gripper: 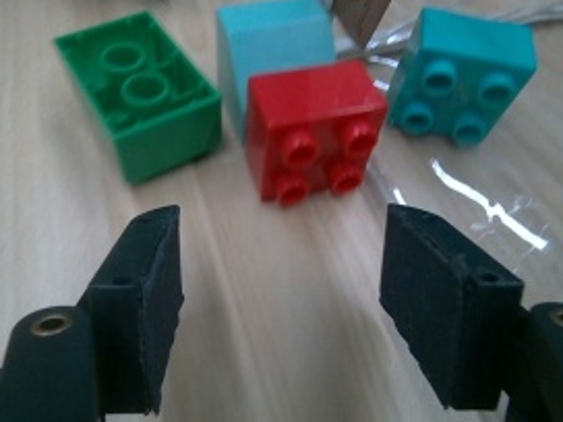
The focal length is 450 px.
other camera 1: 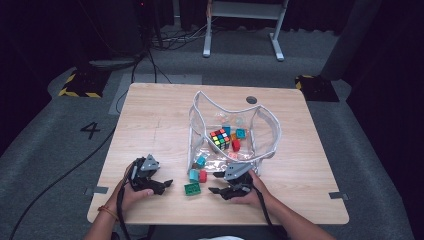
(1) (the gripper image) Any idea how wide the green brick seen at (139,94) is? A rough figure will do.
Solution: 3 cm
